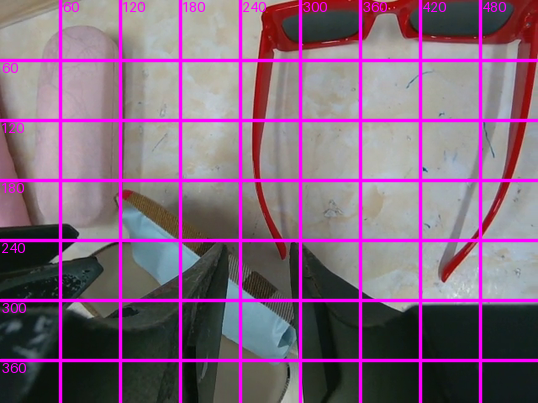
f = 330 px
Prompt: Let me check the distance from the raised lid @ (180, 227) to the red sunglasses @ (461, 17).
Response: 0.197 m.

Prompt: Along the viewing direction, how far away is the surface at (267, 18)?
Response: 0.198 m.

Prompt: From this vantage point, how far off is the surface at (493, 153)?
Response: 0.191 m.

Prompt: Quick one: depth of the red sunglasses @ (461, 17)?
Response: 0.180 m.

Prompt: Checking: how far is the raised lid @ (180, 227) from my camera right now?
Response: 0.194 m.

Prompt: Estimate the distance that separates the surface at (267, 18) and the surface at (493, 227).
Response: 0.182 m.

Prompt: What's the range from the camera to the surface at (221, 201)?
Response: 0.242 m.

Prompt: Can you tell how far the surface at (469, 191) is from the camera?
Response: 0.194 m.

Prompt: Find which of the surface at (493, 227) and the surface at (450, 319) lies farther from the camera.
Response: The surface at (493, 227).

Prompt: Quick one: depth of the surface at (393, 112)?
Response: 0.209 m.

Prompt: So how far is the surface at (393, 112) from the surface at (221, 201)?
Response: 0.132 m.

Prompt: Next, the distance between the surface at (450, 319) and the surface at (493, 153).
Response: 0.199 m.

